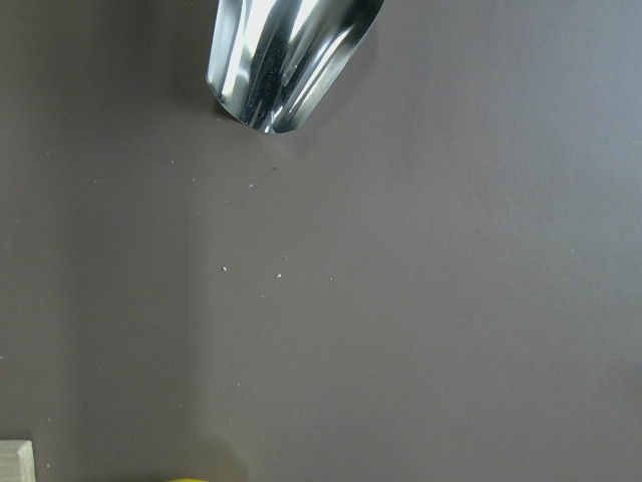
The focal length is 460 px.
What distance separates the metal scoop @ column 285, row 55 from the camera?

29.8 centimeters

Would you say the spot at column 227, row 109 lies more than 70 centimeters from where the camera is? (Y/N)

N

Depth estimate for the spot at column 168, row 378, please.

34.2 centimeters

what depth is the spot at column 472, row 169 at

33.7 centimeters

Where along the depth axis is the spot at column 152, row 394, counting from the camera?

34.2 centimeters

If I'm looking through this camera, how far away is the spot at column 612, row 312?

35.9 centimeters

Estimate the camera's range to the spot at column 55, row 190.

32.0 centimeters

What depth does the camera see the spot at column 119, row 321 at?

33.4 centimeters

